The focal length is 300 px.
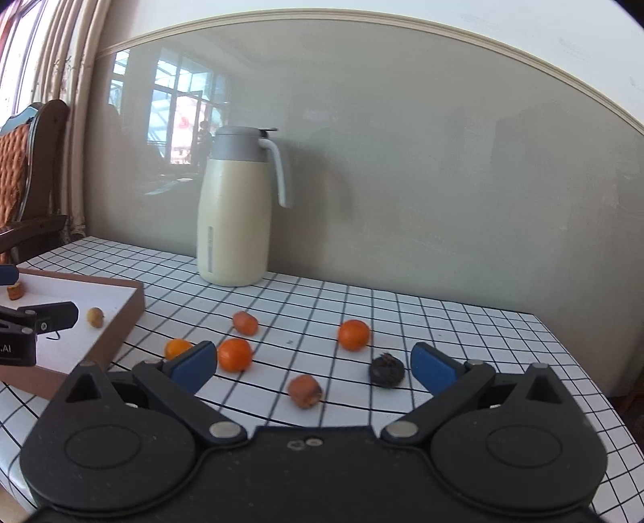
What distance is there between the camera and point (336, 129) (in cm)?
54.0

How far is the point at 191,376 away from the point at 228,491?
7.0cm

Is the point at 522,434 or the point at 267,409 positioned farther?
the point at 267,409

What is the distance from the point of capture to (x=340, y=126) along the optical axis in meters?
0.537

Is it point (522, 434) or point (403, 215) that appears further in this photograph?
point (403, 215)

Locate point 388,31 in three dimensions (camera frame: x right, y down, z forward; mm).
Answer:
(150, -492, 450)

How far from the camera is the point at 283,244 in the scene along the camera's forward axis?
0.631m

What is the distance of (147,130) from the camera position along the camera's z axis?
60.4 centimetres

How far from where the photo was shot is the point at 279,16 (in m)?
0.470

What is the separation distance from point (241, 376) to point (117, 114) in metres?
0.766

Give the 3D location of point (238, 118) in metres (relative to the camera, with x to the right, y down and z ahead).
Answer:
(-0.162, -0.329, 0.564)

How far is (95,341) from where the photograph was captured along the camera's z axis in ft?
0.805

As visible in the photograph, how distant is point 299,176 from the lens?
1.909 ft

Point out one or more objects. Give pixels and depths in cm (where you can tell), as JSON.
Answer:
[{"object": "dark fruit", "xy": [386, 371], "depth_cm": 31.8}, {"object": "reddish chunk", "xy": [245, 323], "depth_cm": 38.6}, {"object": "cream jug", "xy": [235, 209], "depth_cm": 47.7}, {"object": "small orange", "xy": [177, 348]}]

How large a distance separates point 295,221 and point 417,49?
45.1cm

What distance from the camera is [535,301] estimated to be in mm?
565

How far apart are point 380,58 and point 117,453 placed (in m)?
0.657

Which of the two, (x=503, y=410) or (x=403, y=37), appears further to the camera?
(x=403, y=37)
